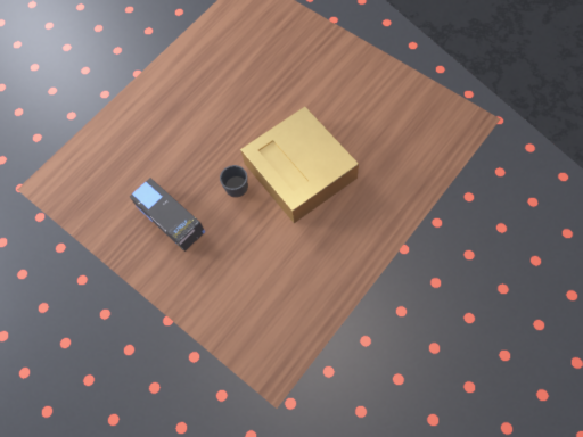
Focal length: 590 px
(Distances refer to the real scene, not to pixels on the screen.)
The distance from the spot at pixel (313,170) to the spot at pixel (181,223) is 0.16 metres.
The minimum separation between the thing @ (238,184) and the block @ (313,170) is 0.01 metres.
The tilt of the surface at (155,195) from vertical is 90°.
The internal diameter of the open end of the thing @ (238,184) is 0.03 metres.
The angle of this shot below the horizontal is 66°.
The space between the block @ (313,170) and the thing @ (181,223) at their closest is 0.09 metres.
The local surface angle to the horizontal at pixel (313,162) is 0°.
